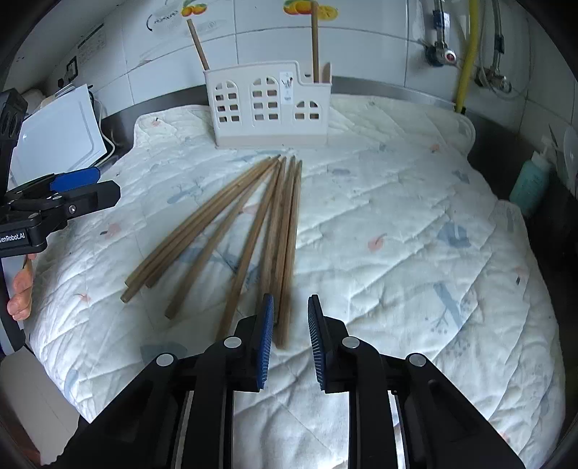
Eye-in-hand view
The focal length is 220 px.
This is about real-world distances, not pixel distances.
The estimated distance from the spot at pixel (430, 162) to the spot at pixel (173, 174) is 0.408 metres.
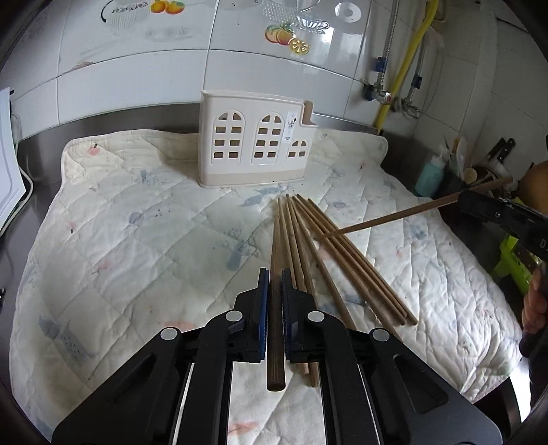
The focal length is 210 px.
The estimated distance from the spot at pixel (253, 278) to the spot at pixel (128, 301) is 0.124 metres.
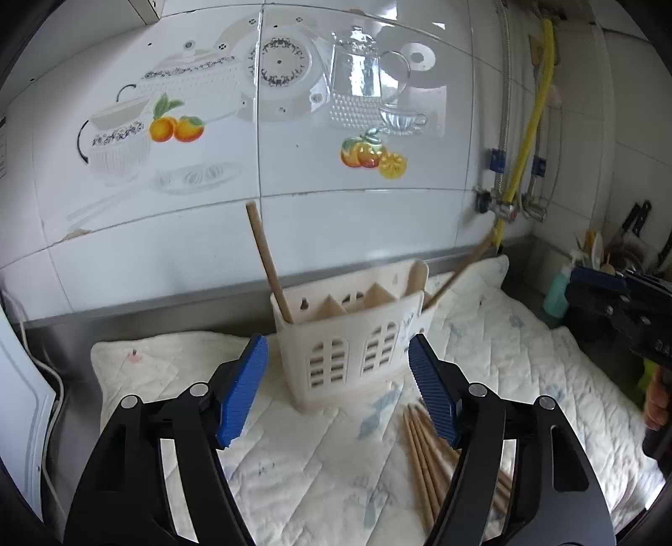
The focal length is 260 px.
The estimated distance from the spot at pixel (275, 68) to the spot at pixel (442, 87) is 0.236 metres.
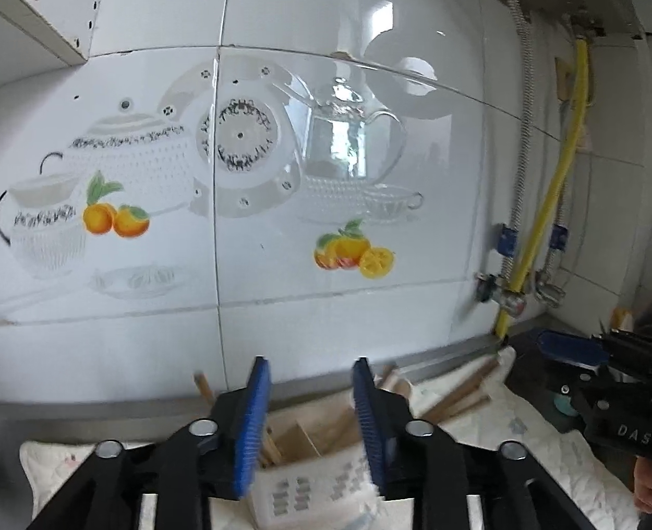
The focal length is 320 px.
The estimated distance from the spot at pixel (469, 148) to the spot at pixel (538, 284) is 0.274 metres.
